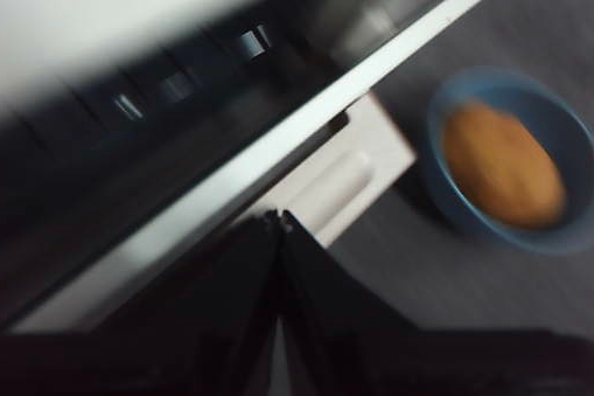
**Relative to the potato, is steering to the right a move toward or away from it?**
toward

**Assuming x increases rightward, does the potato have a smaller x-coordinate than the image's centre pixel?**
no

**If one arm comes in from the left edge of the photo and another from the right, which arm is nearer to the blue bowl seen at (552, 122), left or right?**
right

